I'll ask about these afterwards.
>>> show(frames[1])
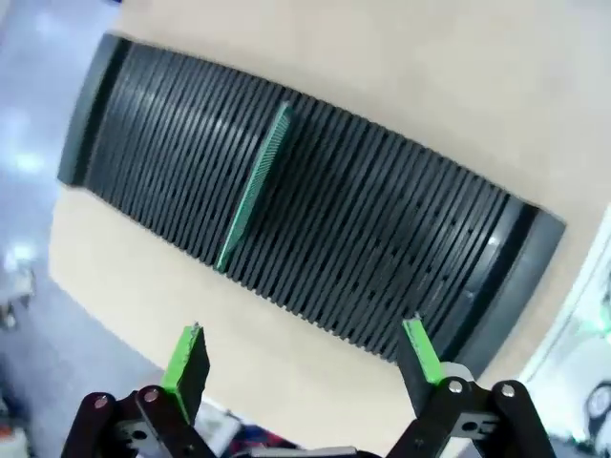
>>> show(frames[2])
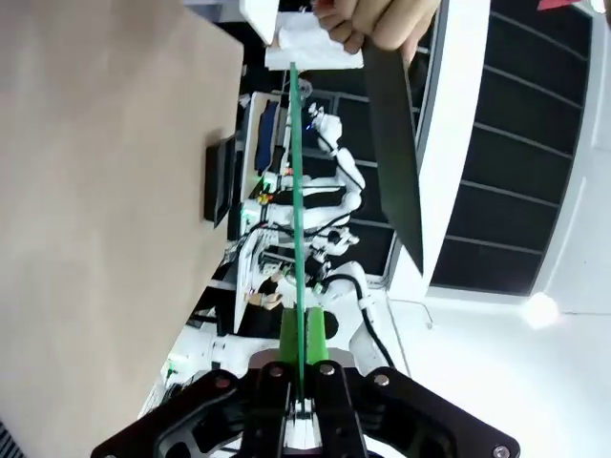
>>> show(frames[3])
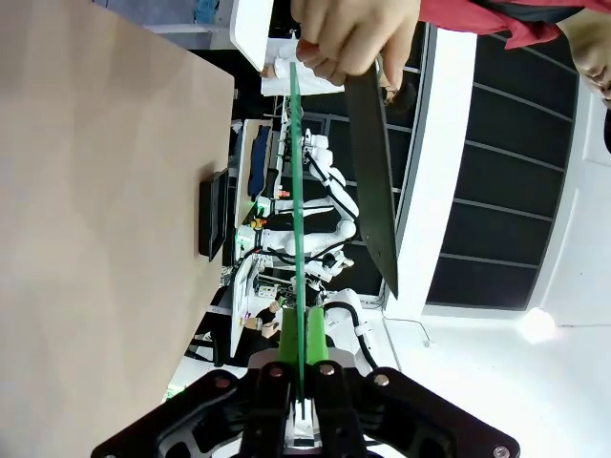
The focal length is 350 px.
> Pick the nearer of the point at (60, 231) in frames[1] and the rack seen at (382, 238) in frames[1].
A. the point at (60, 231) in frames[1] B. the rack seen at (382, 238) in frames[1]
B
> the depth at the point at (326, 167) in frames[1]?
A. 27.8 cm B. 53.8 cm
A
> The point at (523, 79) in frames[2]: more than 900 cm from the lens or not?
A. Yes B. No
B
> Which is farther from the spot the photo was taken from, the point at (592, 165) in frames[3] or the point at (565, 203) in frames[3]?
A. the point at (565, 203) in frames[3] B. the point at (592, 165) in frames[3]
A
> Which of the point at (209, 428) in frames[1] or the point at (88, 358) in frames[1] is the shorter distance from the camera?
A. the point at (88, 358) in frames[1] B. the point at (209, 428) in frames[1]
B
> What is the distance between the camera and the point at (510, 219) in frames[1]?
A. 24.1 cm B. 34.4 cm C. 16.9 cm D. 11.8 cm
A
